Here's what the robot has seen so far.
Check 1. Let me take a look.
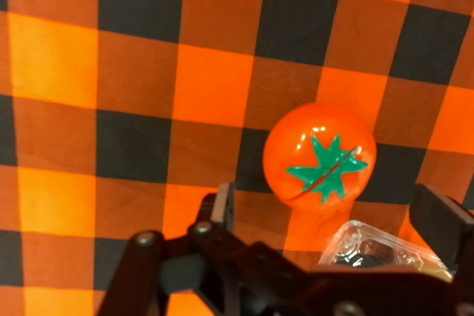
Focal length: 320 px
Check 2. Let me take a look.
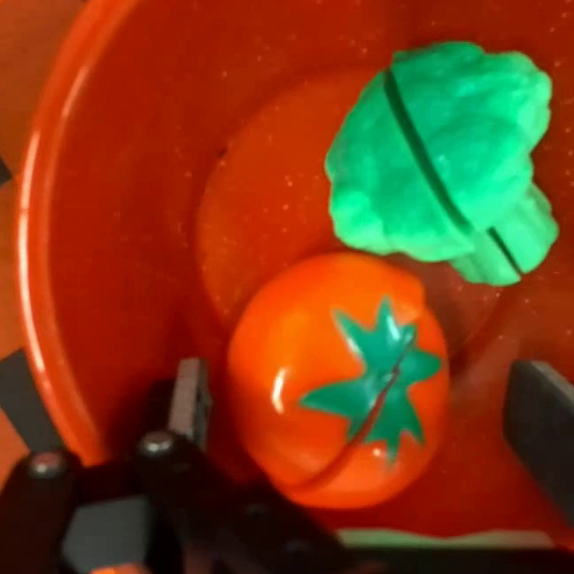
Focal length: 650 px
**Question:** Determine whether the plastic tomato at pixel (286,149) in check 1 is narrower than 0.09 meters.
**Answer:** yes

